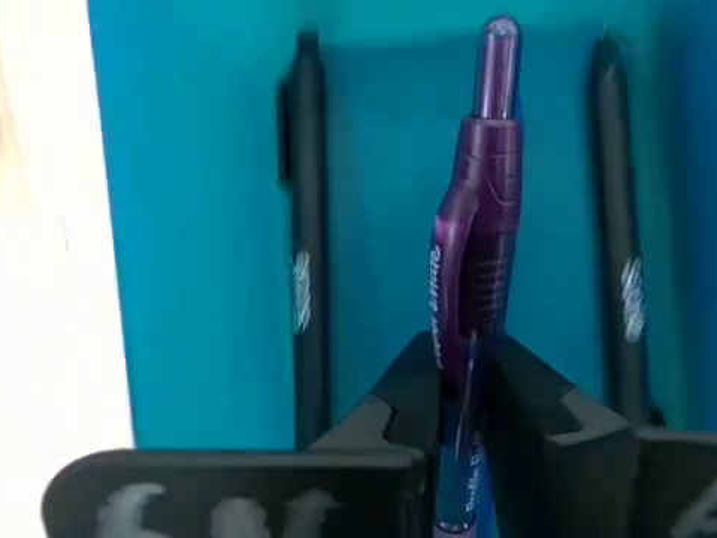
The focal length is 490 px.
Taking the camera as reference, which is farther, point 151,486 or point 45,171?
point 45,171

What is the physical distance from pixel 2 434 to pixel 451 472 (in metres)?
0.141

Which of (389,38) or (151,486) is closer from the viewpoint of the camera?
(151,486)

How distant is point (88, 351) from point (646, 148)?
0.169 meters

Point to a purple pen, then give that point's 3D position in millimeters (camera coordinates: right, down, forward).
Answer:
(475,284), at (20, 3, 80)

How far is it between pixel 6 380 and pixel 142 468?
0.488ft

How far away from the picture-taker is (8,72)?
0.499ft

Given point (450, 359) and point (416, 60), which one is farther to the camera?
point (416, 60)

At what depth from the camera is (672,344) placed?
0.402 feet

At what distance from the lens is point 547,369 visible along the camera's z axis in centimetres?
8.2

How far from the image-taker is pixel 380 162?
137mm

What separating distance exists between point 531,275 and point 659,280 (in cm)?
3.4

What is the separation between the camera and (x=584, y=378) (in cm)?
12.8

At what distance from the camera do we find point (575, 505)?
0.180 feet

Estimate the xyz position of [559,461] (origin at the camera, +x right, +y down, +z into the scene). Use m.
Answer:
(0.025, 0.024, 0.059)

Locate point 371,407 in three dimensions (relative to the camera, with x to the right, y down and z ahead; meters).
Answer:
(0.002, 0.020, 0.071)

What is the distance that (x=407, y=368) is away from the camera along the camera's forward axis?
8.6cm

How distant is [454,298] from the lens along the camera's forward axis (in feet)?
0.260
